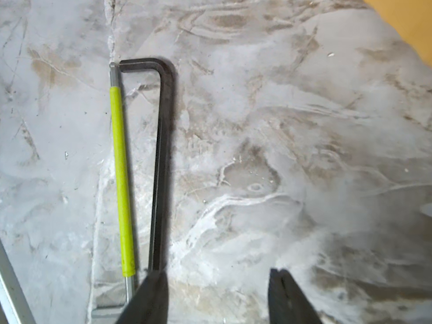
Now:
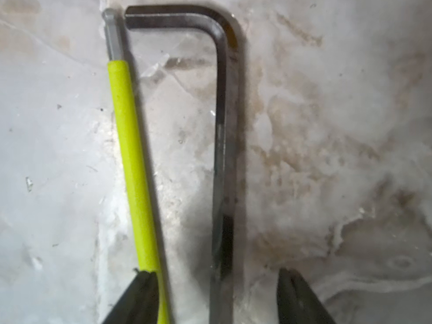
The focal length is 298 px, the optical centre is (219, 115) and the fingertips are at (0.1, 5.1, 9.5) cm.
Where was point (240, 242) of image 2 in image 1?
[171, 181]
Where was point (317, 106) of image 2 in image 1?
[211, 104]
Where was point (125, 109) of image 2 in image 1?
[117, 112]
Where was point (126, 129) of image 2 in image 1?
[116, 120]
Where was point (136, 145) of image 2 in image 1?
[120, 128]
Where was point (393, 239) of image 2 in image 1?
[251, 174]
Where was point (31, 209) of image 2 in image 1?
[65, 169]
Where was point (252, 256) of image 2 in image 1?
[177, 188]
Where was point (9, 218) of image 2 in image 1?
[53, 175]
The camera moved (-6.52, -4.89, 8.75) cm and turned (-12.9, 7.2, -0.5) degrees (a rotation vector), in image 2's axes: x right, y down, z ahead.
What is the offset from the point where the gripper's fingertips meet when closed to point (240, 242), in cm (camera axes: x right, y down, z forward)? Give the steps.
In image 1: (171, 181)
Lens distortion: small
With the camera's turn undone = (171, 181) rotated by (12.9, -7.2, 0.5) degrees = (133, 113)
Disparity in y = 113 - 242 = -129 px
Pixels from centre = 113 - 115 = -2 px
Depth = (focal length × move down - pixels from centre × move ahead) / disparity = (298 × (-4.89) - (-2) × 8.75) / (-129) = (-1457.22 - (-17.5)) / (-129) = -1439.72 / (-129) = 11.2 cm
Right of the camera ≈ 0.8 cm
Down from the camera ≈ 4.4 cm
From the fingertips = (right, down, depth) - fingertips = (0.8, 4.4, 11.2) - (0.1, 5.1, 9.5) = (0.7, -0.7, 1.7) cm
Between the fingers? no
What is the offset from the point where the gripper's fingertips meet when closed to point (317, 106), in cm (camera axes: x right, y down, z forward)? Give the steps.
In image 1: (211, 104)
Lens distortion: small
With the camera's turn undone = (211, 104) rotated by (12.9, -7.2, 0.5) degrees = (172, 34)
Disparity in x = 172 - 317 = -145 px
Pixels from centre = 172 - 219 = -47 px
Depth = (focal length × move right - pixels from centre × move ahead) / disparity = (298 × (-6.52) - (-47) × 8.75) / (-145) = (-1942.96 - (-411.25)) / (-145) = -1531.71 / (-145) = 10.6 cm
Right of the camera = (x - centre x) × depth / focal length = (317 - 219) × 10.6 / 298 = 3.5 cm
Down from the camera = (y - centre y) × depth / focal length = (106 - 115) × 10.6 / 298 = -0.3 cm
From the fingertips = (right, down, depth) - fingertips = (3.5, -0.3, 10.6) - (0.1, 5.1, 9.5) = (3.4, -5.4, 1.1) cm
Between the fingers? no
